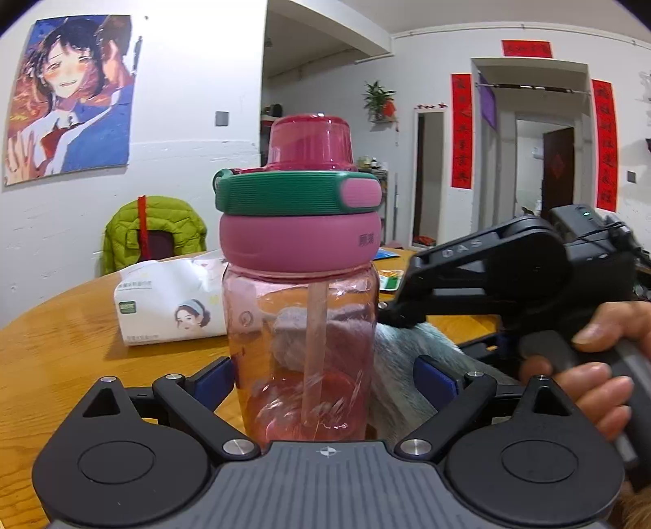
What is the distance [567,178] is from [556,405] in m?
4.557

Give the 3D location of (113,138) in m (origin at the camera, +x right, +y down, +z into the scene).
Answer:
(-1.050, -0.717, 1.058)

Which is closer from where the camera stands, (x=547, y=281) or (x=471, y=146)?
(x=547, y=281)

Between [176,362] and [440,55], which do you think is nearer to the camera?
[176,362]

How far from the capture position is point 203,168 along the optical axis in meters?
1.498

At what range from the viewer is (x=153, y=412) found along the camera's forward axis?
83 mm

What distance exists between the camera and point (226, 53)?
4.419 feet

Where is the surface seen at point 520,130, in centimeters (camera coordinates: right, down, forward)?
(257.2, -209.9, 308.9)

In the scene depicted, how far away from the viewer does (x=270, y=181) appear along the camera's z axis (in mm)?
87

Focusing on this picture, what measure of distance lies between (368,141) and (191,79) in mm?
2083

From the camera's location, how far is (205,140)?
4.762 ft

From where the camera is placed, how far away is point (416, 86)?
2.422 m

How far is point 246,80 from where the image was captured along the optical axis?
1.517 metres

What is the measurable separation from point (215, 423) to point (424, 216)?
3.006m

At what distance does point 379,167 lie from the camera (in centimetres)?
290.5

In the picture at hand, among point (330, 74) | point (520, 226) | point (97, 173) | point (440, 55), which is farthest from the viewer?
point (330, 74)

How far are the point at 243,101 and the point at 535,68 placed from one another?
8.421 ft
